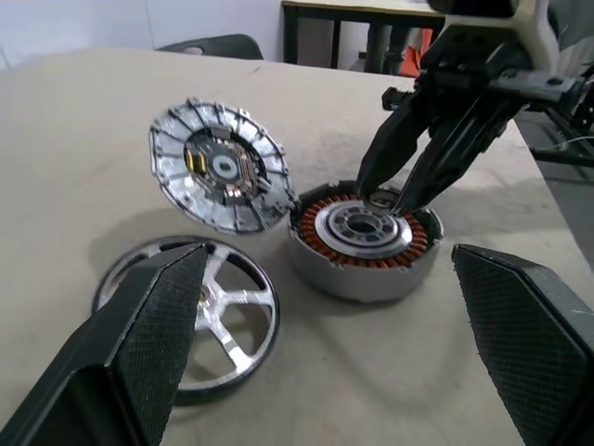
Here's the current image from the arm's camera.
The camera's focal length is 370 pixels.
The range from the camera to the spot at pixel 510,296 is 2.8 inches.
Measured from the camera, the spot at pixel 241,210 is 6.4 inches away.
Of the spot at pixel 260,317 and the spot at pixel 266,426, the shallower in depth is the spot at pixel 266,426.
